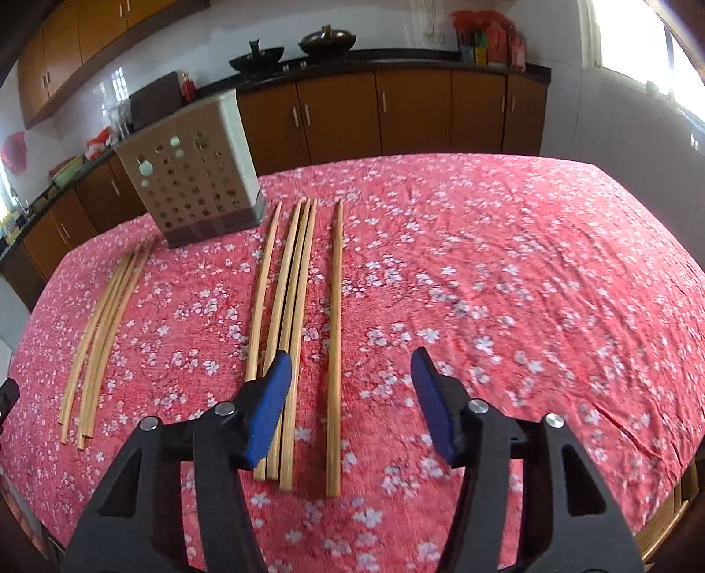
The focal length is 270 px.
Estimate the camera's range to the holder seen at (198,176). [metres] Approximately 0.221 m
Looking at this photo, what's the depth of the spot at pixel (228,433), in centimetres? Approximately 6.5 cm
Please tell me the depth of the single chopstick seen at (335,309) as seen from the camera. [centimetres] Approximately 18.3 cm
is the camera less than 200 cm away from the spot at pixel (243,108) Yes
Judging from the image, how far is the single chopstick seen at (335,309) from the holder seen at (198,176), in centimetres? Approximately 19.0 cm
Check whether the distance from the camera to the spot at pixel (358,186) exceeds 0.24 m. Yes
